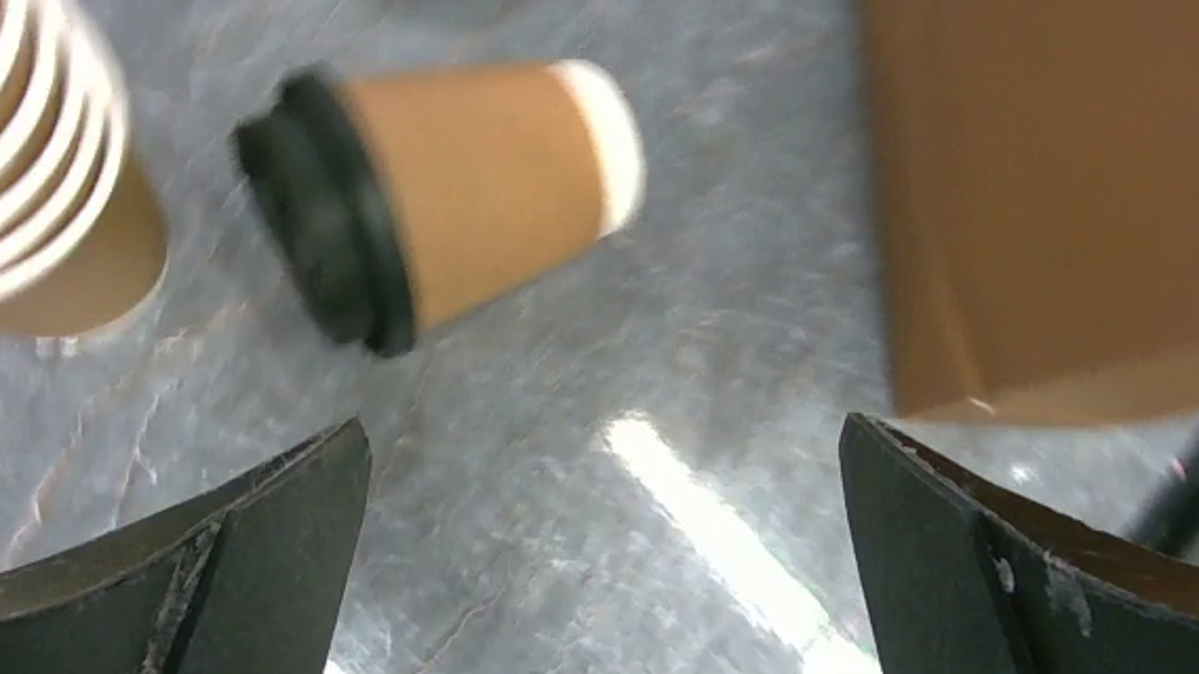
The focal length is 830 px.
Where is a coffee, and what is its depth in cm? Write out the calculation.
Pixel: (420, 192)
Edge pixels: (403, 74), (509, 287)
Span in the image = sqrt((509 - 403)^2 + (287 - 74)^2) = 238 px
True span: about 6.9 cm
Distance = focal length * true span / span in the image = 830 * 6.9 / 238 = 24.1 cm
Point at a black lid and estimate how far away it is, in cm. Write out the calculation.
Pixel: (302, 154)
Edge pixels: (278, 103), (390, 355)
Span in the image = sqrt((390 - 278)^2 + (355 - 103)^2) = 276 px
True span: about 7.7 cm
Distance = focal length * true span / span in the image = 830 * 7.7 / 276 = 23.2 cm
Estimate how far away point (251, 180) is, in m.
0.254
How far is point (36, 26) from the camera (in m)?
0.158
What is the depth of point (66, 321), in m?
0.239
